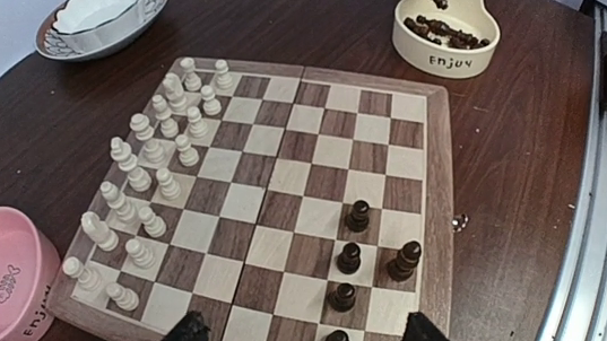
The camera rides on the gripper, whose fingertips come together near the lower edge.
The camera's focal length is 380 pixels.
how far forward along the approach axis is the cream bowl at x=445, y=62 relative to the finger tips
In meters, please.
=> I'd say 0.319 m.
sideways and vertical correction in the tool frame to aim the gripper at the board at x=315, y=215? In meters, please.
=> It's 0.007 m to the right and 0.078 m down in the gripper's frame.
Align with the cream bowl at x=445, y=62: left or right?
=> Easy: right.
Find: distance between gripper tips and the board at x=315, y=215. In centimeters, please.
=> Roughly 17.9 cm.
